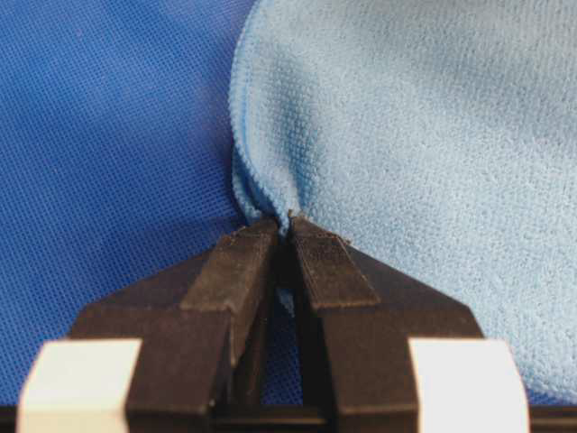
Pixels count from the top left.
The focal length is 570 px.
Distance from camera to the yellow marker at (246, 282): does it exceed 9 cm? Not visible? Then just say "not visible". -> not visible
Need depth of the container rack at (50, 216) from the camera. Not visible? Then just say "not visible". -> not visible
